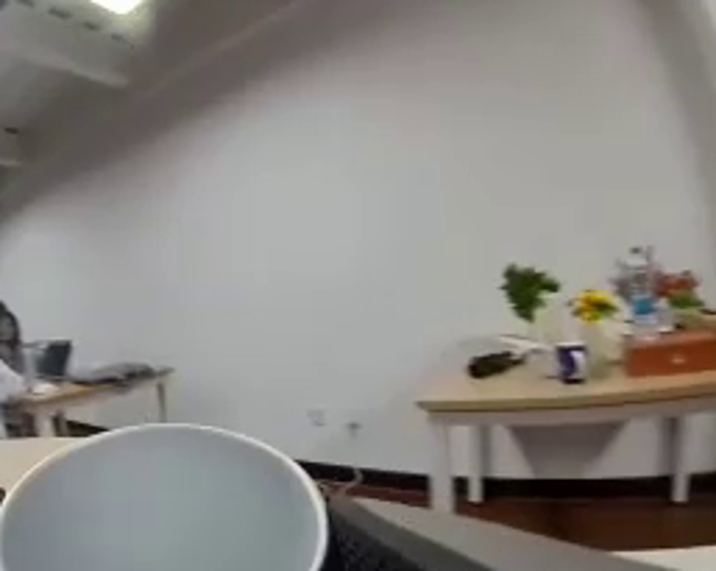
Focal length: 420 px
The estimated depth of the spot at column 458, row 160 from the camera is 2.07 meters.
The image puts the spot at column 341, row 410 at a depth of 2.33 meters.
The spot at column 316, row 188 sits 2.28 meters from the camera.
The distance separating the spot at column 174, row 157 and the spot at column 316, row 188 is roughly 1.05 meters.
The spot at column 458, row 160 and the spot at column 355, row 332 sit about 0.98 meters from each other.
Out of the spot at column 174, row 157 and the spot at column 511, row 224, closest to the camera is the spot at column 511, row 224.
